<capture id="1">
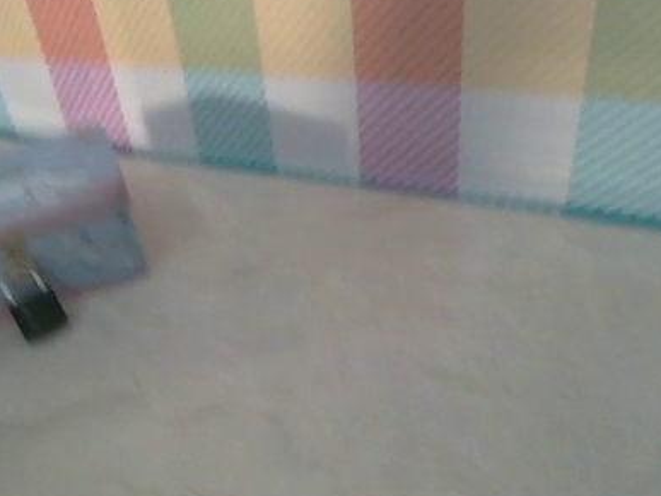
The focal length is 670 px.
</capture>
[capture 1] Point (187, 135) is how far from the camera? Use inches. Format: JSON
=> {"value_in": 26.4}
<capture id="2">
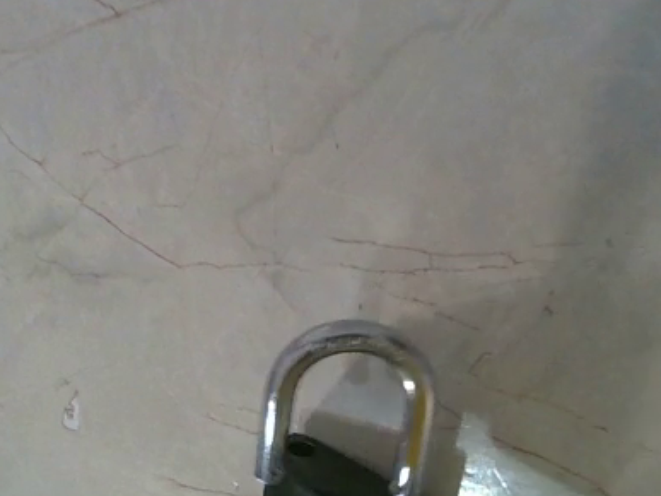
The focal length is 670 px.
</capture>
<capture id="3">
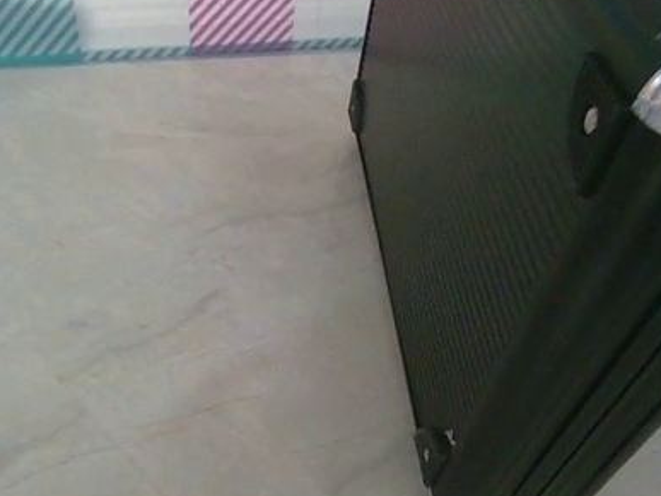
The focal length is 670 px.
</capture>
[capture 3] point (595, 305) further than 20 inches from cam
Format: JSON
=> {"value": false}
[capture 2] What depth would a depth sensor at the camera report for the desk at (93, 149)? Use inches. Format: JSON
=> {"value_in": 5.6}
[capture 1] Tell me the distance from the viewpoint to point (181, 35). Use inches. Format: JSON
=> {"value_in": 24.0}
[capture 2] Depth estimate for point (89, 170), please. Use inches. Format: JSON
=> {"value_in": 5.7}
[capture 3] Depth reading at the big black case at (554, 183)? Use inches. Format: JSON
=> {"value_in": 7.0}
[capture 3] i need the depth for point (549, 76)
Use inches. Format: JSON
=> {"value_in": 7.3}
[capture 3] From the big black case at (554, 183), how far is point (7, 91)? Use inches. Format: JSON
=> {"value_in": 16.5}
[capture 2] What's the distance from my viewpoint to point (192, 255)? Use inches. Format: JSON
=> {"value_in": 5.2}
